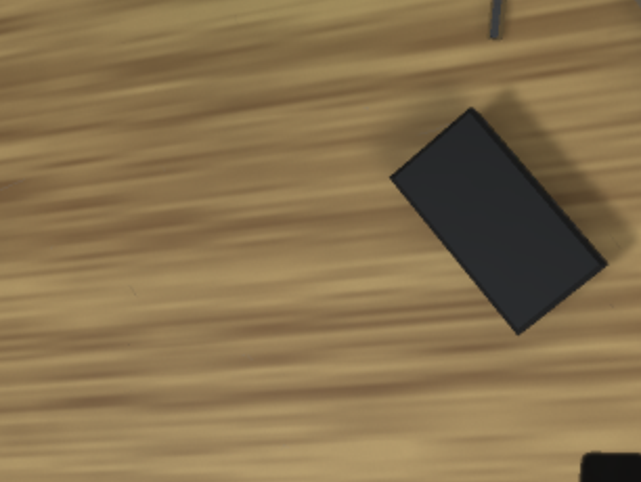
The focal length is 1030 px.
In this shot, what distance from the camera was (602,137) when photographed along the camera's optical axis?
0.304 metres

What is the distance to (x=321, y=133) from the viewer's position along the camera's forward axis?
0.330 metres

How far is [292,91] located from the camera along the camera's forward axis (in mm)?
333

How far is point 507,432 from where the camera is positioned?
0.312m

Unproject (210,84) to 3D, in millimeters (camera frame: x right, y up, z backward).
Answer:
(-37, 52, -342)

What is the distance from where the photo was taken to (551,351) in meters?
0.308

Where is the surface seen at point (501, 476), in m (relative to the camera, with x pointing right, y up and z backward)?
(0.054, -0.071, -0.312)

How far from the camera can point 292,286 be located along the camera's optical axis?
0.333 m

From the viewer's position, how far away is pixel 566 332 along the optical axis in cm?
30.6

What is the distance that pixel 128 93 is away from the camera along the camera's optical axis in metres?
0.352
